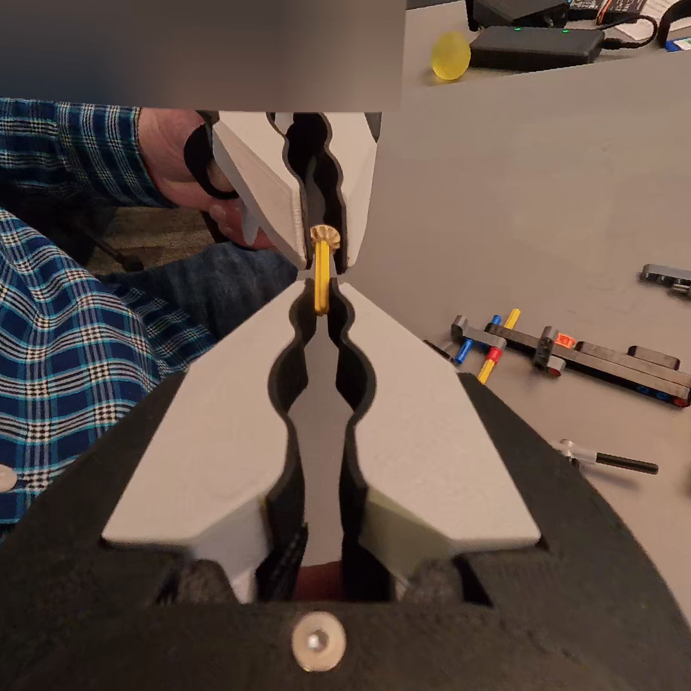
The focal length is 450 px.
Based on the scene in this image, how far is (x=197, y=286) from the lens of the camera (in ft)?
1.211

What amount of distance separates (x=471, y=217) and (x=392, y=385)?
285 millimetres

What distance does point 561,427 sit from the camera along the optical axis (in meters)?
0.239

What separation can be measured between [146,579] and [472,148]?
0.418 meters

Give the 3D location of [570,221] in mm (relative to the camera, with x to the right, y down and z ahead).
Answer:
(157, -88, 324)

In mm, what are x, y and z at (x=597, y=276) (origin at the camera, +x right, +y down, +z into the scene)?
(158, -44, 292)

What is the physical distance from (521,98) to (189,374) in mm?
459

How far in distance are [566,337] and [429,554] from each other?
0.741 feet

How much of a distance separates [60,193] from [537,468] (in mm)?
378

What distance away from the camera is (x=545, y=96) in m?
0.425

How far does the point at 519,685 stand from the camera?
49 millimetres

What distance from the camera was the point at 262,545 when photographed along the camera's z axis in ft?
0.236

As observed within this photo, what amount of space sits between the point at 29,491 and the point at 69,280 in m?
0.116

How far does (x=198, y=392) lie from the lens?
0.289 feet

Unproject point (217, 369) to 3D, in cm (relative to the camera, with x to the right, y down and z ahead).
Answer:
(-2.7, 0.5, 9.4)

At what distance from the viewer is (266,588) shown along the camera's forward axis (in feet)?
0.689

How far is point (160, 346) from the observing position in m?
0.314

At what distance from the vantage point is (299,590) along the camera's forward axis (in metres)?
0.212
